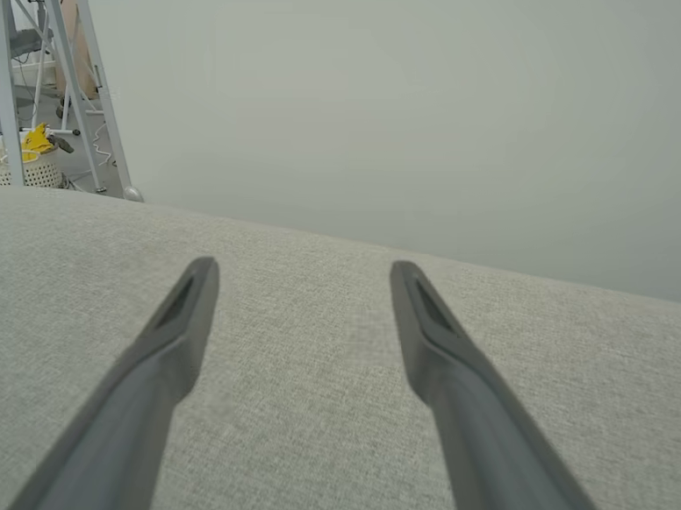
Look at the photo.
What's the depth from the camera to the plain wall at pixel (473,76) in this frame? Approximately 44.8 centimetres.
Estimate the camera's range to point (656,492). Approximately 16.7 centimetres.
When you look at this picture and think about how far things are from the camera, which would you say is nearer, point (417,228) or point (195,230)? Point (195,230).
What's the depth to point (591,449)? Approximately 18.1 centimetres.
